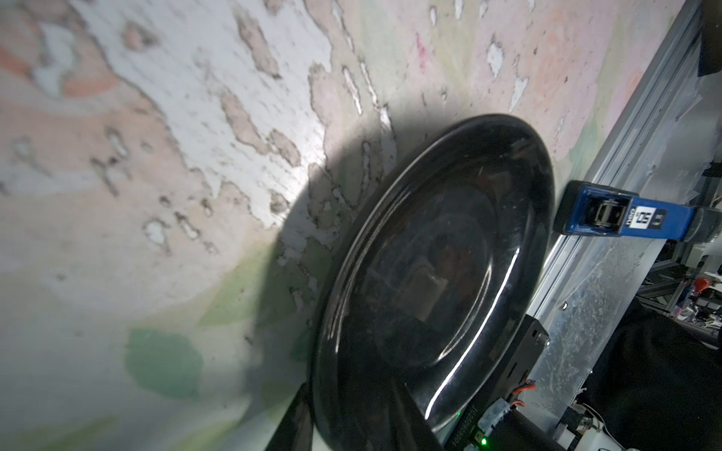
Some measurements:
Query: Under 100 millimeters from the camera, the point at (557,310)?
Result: Nope
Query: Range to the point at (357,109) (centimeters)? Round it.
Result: 8
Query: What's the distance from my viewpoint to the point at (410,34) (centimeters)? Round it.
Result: 8
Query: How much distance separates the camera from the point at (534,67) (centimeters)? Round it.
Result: 12
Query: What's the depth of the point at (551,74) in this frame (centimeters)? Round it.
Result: 13
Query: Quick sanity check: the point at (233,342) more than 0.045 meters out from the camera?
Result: Yep
